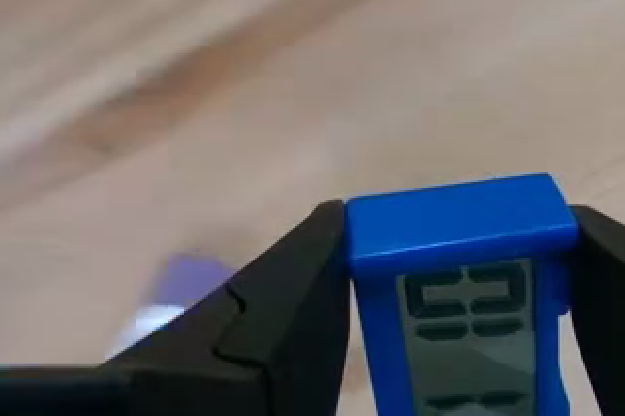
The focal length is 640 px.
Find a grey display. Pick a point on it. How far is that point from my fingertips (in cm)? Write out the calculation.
Where the fingertips would meet: at (454, 235), depth ≈ 11.0 cm
Grey display: at (465, 306), depth ≈ 9.6 cm
Forward = object depth − fingertip depth = 9.6 − 11.0 = -1.4 cm
Right of the fingertips ≈ 0.1 cm
Down from the fingertips ≈ 0.8 cm
Distance = √(forward² + right² + down²) = √((-1.4)² + 0.1² + 0.8²) = 1.6 cm
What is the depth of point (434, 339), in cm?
9.9
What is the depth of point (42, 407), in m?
0.03
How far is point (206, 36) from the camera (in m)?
0.17
